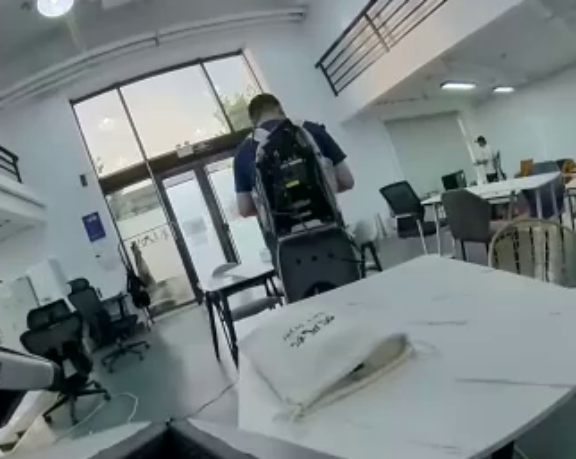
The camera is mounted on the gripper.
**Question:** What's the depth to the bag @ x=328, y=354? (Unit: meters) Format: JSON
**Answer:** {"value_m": 0.467}

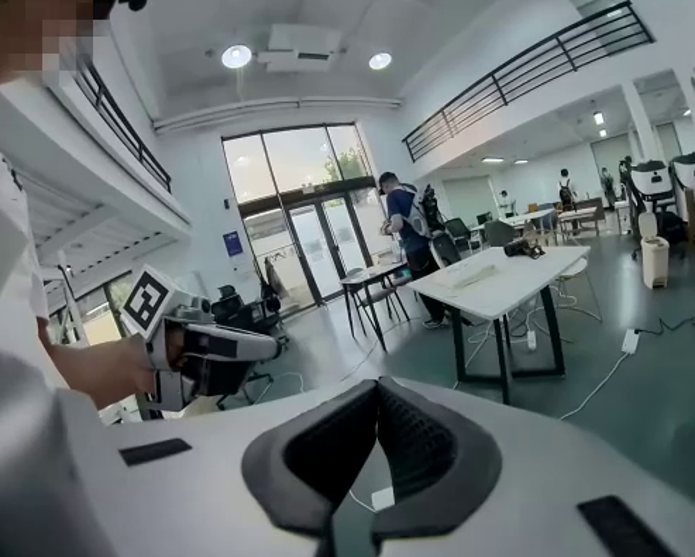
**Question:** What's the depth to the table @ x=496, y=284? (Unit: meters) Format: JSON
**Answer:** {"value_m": 0.725}

